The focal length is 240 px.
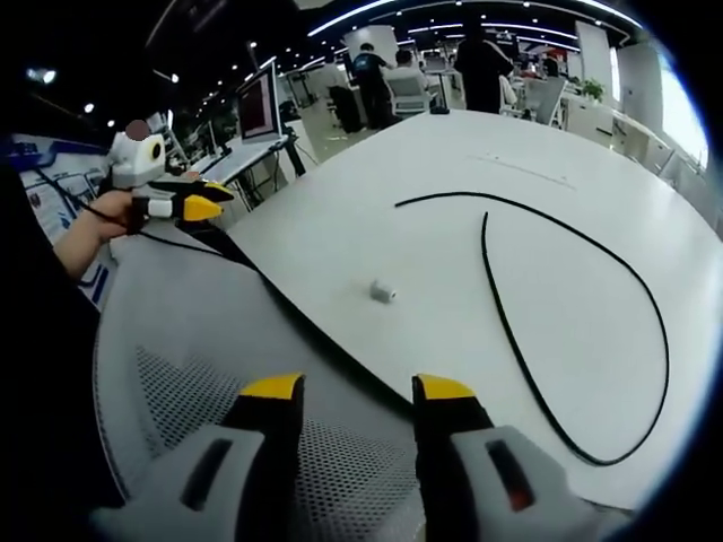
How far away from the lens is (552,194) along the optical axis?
368 mm

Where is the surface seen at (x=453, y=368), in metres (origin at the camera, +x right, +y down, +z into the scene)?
(0.100, 0.103, 0.232)

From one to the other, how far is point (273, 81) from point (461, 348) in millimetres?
728

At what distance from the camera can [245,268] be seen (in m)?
0.412

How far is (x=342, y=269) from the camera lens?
37.9cm

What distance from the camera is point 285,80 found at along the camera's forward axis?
11.605ft

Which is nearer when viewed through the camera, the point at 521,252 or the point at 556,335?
the point at 556,335

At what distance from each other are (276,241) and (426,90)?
8.660 ft

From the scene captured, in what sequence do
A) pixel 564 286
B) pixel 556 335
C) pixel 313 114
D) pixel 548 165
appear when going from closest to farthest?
pixel 556 335
pixel 564 286
pixel 548 165
pixel 313 114

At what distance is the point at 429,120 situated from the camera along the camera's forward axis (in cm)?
86.2

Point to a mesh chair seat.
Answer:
[192, 395]

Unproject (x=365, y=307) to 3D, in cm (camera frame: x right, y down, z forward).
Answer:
(0.5, 4.5, 31.9)

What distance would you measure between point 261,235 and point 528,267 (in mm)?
543

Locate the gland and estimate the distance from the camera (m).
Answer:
(383, 293), 0.324 m

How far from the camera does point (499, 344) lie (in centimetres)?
23.2

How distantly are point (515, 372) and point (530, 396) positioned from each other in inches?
1.38

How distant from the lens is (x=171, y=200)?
8.12 inches

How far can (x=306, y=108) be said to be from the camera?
3.991 meters
